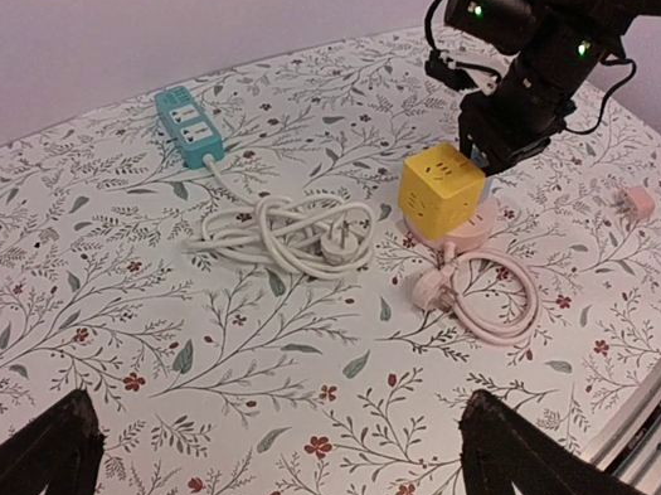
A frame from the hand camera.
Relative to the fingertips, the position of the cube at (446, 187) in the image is higher.
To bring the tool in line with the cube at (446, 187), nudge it right.
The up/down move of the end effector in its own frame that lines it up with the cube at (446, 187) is 52 millimetres down.
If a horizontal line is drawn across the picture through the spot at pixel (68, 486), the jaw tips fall above it.
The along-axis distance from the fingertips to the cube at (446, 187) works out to 268 millimetres.
